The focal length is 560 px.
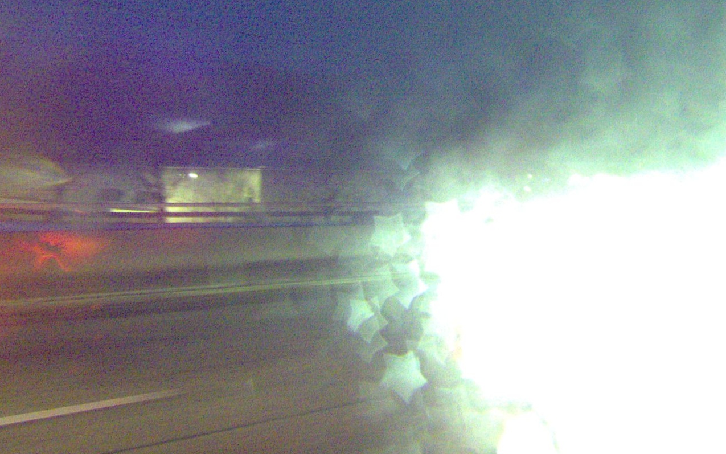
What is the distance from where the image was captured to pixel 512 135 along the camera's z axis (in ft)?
168

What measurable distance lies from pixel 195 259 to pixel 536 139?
4430cm

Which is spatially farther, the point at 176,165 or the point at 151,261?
the point at 176,165

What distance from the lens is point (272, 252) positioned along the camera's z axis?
812 centimetres

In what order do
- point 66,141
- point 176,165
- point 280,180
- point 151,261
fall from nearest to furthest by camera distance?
point 151,261, point 66,141, point 176,165, point 280,180

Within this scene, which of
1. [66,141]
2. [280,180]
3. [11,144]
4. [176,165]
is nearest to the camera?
[11,144]

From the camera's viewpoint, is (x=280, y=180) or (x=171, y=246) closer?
(x=171, y=246)

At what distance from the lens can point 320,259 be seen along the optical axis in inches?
336

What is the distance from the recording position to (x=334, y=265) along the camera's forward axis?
28.3 ft

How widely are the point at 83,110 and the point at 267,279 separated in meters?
33.6

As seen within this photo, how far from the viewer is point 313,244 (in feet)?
28.0

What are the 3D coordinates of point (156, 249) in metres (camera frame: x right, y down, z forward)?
(-2.71, 0.29, 7.30)

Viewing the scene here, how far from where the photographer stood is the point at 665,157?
78263 millimetres

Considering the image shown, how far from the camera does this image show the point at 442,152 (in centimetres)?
4632

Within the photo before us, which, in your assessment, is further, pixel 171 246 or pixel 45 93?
pixel 45 93

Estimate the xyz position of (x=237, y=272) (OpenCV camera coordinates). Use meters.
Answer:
(-1.75, 0.60, 7.83)

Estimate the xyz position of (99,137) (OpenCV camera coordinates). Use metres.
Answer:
(-17.02, -5.55, 35.45)

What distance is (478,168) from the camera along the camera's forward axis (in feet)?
148

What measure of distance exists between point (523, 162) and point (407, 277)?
40.7 meters

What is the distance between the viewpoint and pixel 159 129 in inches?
1430

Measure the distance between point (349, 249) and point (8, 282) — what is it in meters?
4.59

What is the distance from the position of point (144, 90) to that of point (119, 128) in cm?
540

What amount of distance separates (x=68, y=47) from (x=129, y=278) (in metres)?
33.4
